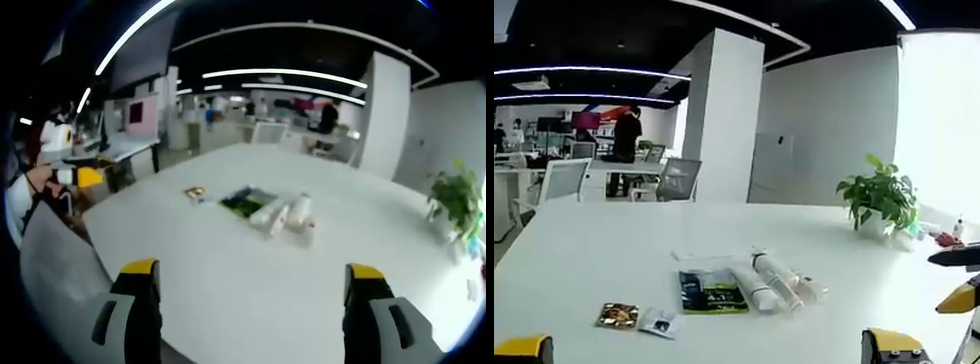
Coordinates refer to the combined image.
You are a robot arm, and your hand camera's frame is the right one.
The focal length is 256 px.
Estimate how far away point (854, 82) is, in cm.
236.2
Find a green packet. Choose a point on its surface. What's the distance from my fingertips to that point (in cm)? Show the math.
Where the fingertips would meet: at (704, 317), depth ≈ 12.4 cm
Green packet: at (711, 294), depth ≈ 47.7 cm
Forward = object depth - fingertip depth = 47.7 - 12.4 = 35.3 cm
Right of the fingertips ≈ 0.7 cm
Down from the fingertips ≈ 9.6 cm
Total distance = sqrt(forward^2 + right^2 + down^2) = sqrt(35.3^2 + 0.7^2 + 9.6^2) = 36.6 cm
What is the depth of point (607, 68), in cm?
425.3
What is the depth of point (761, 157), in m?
3.877
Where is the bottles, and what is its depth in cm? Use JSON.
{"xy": [773, 284], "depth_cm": 48.0}
